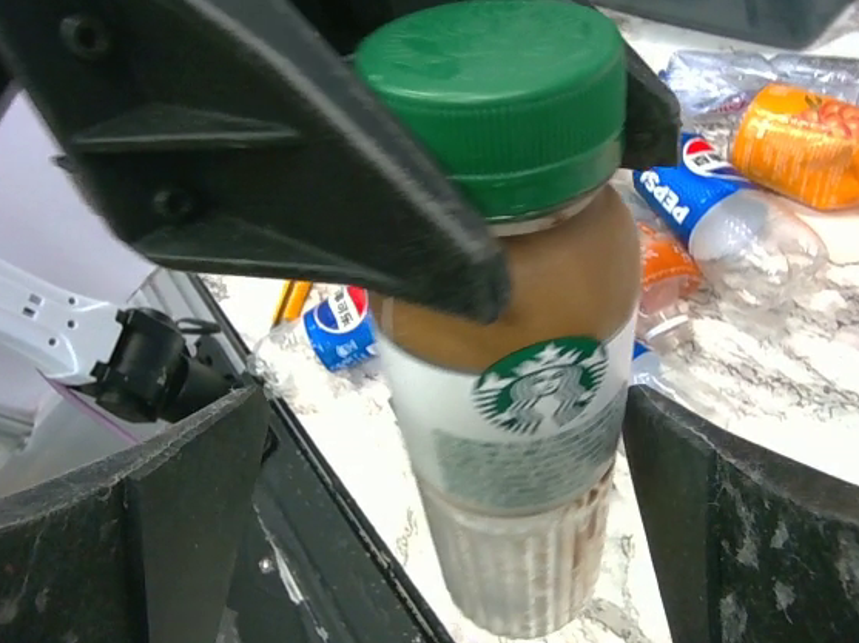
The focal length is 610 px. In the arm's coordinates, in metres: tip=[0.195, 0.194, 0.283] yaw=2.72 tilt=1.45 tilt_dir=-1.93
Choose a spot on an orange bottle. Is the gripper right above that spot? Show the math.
Orange bottle: pixel (808, 145)
Spot straight below the gripper: (442, 398)
Gap right in the picture ≈ 0.139 m
Gap up in the picture ≈ 0.223 m
Picture right, in the arm's axes = (cos(yaw), sin(yaw)) = (cos(2.72), sin(2.72)) = (-0.912, 0.409)
Picture up, in the arm's axes = (-sin(yaw), cos(yaw)) = (-0.409, -0.912)
Move = gap right · picture right + gap up · picture up = 0.139 · (-0.912, 0.409) + 0.223 · (-0.409, -0.912) = (-0.218, -0.147) m
Target = tip + move = (0.195, 0.194) + (-0.218, -0.147) = (-0.023, 0.047) m
Length of the move = √((-0.218)² + (-0.147)²) = 0.263 m
Lined up (within 0.02 m)? 0.263 ≥ 0.02, so no
